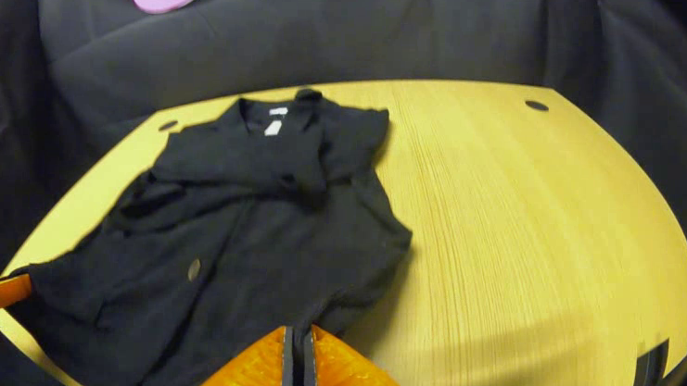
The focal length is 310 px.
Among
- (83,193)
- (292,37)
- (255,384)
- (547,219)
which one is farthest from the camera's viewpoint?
(292,37)

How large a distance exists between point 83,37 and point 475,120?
113.9 centimetres

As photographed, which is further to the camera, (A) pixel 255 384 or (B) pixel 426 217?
(B) pixel 426 217

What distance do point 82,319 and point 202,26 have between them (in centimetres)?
80.9

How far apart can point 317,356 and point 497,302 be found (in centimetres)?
18.7

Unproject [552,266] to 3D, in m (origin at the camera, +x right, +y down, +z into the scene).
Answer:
(0.214, 0.071, 0.247)

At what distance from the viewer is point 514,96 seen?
2.043 feet

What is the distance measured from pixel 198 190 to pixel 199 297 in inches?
7.18

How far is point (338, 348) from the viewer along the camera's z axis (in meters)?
0.117

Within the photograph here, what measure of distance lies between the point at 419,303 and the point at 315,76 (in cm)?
69.5

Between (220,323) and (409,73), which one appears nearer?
(220,323)

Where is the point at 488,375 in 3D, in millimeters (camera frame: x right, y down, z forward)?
(117, 145, 171)

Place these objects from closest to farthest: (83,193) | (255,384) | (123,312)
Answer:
(255,384), (123,312), (83,193)

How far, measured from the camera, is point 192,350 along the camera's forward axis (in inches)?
7.70

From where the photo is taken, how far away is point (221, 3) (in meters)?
0.605

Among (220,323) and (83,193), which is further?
(83,193)

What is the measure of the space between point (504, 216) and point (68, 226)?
64.4 cm

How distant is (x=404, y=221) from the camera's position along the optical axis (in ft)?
1.049

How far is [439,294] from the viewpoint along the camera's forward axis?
0.239m

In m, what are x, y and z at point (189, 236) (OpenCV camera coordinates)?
(-0.167, 0.051, 0.302)

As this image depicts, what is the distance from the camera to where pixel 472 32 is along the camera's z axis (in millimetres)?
620

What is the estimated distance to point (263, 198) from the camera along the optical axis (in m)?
0.346

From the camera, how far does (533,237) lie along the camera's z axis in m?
0.280
